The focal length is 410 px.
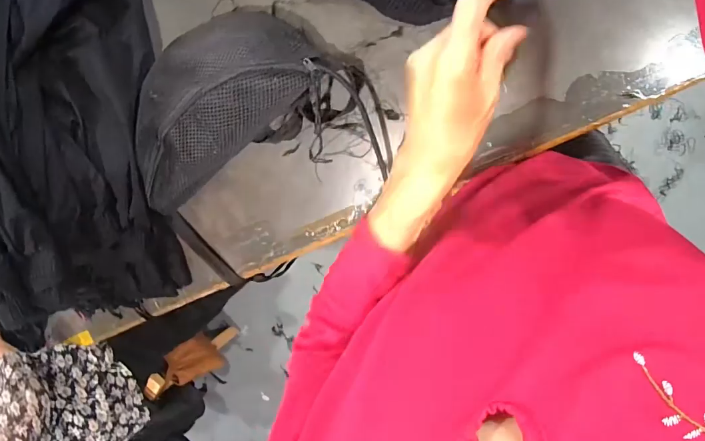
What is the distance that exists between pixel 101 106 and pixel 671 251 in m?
0.526

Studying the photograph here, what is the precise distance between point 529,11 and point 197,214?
1.451 ft

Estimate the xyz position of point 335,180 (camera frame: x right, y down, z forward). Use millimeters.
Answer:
(-18, -41, 430)

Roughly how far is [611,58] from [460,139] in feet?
0.710

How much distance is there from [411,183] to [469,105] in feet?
0.209

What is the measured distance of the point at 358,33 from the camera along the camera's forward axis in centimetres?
37.2

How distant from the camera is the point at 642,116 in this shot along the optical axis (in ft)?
3.059

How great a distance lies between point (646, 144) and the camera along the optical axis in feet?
3.132

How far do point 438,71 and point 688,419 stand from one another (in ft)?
0.710

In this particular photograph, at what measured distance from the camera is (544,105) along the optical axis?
351 mm

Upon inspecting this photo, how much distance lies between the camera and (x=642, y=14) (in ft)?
0.958

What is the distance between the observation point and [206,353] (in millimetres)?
1356

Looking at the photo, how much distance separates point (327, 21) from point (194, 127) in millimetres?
166

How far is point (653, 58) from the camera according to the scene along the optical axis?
301 mm

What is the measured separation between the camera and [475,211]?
33.1cm

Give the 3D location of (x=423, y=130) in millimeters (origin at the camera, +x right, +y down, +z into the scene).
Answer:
(43, -56, 249)

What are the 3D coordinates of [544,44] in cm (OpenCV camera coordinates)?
(17.7, -16.7, 33.2)

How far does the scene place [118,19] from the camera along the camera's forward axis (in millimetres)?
404
